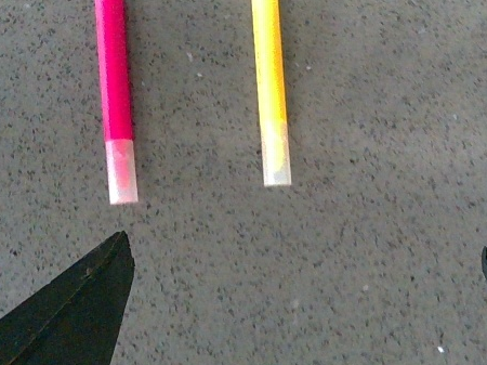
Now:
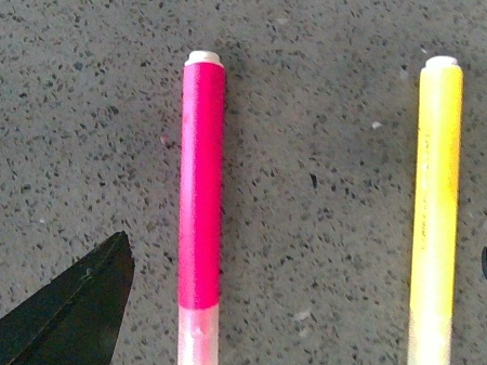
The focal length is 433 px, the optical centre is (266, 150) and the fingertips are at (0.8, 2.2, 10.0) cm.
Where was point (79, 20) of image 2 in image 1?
out of view
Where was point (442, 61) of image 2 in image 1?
out of view
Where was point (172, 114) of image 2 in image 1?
[92, 28]
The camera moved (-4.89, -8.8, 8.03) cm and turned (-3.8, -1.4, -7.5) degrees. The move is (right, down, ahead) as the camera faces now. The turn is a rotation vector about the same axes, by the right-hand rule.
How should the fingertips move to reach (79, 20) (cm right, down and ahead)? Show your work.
Match in image 1: out of view, so can't triangulate
Estimated depth: about 17.7 cm
Right of the camera = (x - centre x) * depth / focal length = (79 - 266) * 17.7 / 433 = -7.6 cm
Down from the camera = (y - centre y) * depth / focal length = (20 - 150) * 17.7 / 433 = -5.3 cm
Offset = (right, down, depth) - fingertips = (-7.6, -5.3, 17.7) - (0.8, 2.2, 10.0) = (-8.4, -7.5, 7.7) cm
Is that point where the fingertips would close? no
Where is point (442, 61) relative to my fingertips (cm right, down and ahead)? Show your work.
Match in image 1: out of view, so can't triangulate
Estimated depth: about 16.0 cm
Right of the camera = (x - centre x) * depth / focal length = (442 - 266) * 16.0 / 433 = 6.5 cm
Down from the camera = (y - centre y) * depth / focal length = (61 - 150) * 16.0 / 433 = -3.3 cm
Offset = (right, down, depth) - fingertips = (6.5, -3.3, 16.0) - (0.8, 2.2, 10.0) = (5.7, -5.5, 6.0) cm
Is that point where the fingertips would close? no
